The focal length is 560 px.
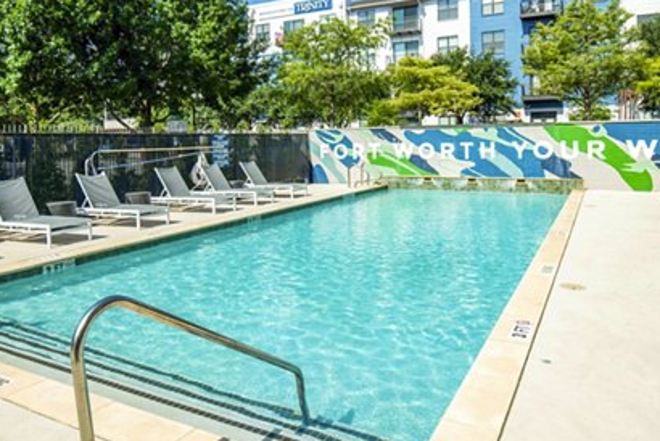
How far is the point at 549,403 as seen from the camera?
358cm

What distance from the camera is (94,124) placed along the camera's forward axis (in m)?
31.5

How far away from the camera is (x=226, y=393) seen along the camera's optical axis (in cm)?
453

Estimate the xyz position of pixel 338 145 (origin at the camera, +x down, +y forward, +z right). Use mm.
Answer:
(-3134, 23242, 363)

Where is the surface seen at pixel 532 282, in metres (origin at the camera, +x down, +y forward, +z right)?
(0.70, 6.52, 2.31)

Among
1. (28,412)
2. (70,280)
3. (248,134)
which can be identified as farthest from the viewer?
(248,134)

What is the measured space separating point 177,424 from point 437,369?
8.25ft

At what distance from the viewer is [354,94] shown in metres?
27.8

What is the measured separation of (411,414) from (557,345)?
132 centimetres

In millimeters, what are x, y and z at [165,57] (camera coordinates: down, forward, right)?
(-6004, 20191, -6058)

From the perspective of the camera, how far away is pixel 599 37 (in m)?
29.5

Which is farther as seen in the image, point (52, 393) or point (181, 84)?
point (181, 84)

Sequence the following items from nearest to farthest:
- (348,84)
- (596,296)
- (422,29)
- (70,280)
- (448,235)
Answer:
(596,296) → (70,280) → (448,235) → (348,84) → (422,29)

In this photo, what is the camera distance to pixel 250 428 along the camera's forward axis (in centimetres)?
378

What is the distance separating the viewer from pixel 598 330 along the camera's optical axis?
4920 mm

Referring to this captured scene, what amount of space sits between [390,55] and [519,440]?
43147 mm

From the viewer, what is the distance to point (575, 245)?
8.98 metres

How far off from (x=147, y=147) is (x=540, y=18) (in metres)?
33.1

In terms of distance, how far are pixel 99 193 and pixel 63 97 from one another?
246 inches

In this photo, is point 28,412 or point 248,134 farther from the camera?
point 248,134

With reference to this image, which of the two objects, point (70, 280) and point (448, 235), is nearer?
point (70, 280)

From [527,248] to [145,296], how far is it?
6.53 metres

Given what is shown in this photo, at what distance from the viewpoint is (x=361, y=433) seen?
399 cm
